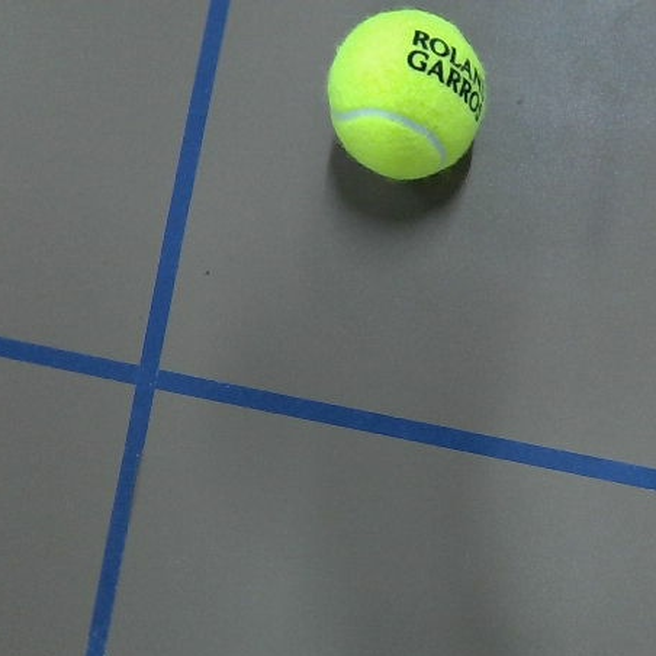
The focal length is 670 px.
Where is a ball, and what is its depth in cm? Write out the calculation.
Pixel: (405, 83)
Endpoints: (328, 94), (485, 94)
Size in pixels = 485 - 328 = 157 px
Physical size ~ 6.6 cm
Distance = focal length * physical size / size in pixels = 670 * 6.6 / 157 = 28.2 cm
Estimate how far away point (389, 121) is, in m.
0.269
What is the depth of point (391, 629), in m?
0.333
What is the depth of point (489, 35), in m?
0.324
